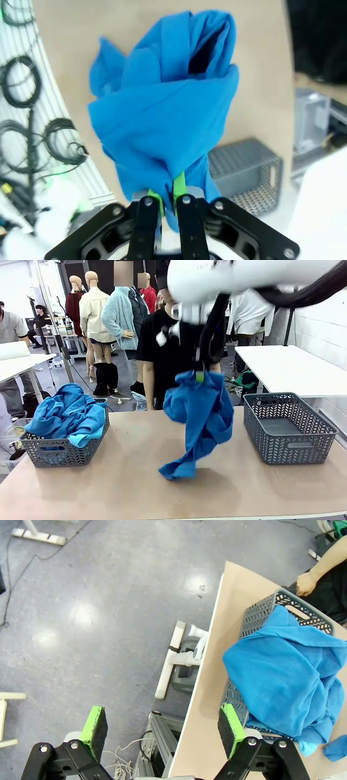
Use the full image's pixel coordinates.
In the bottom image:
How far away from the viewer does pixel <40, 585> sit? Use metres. I'd say 1.149 metres.
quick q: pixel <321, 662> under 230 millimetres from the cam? No
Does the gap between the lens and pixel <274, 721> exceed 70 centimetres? No
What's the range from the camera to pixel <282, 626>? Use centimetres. Its depth is about 32.1 centimetres.
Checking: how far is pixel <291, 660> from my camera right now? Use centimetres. Roughly 30.2 centimetres from the viewpoint.
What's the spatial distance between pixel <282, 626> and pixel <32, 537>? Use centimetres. Looks like 161.8 centimetres.
